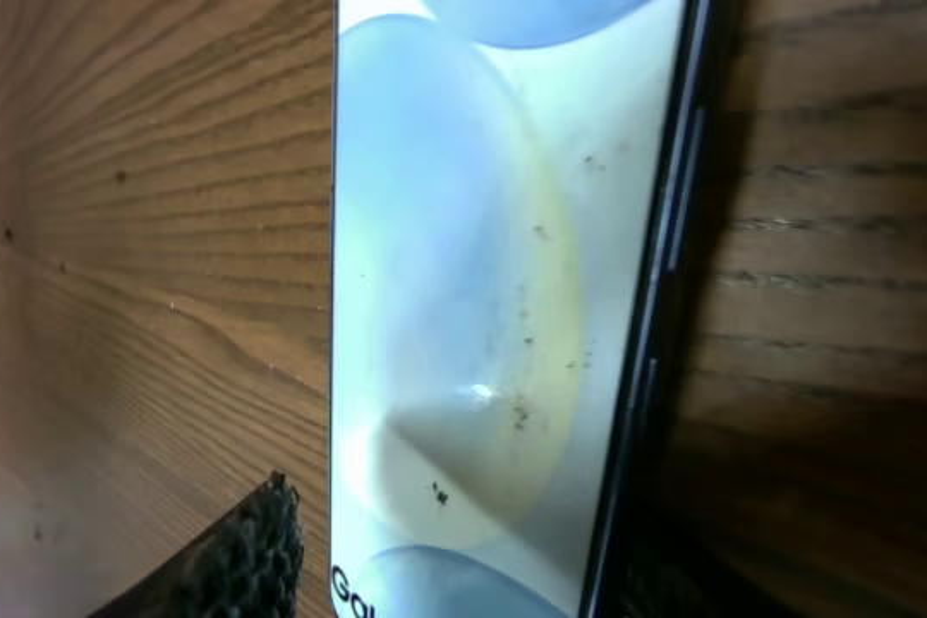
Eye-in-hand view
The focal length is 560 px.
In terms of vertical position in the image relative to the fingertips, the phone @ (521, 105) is further up.
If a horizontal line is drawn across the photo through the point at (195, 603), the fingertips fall above it.
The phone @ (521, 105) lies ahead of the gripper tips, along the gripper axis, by 0.018 m.
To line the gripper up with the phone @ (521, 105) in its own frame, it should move 0.009 m right and 0.064 m up.
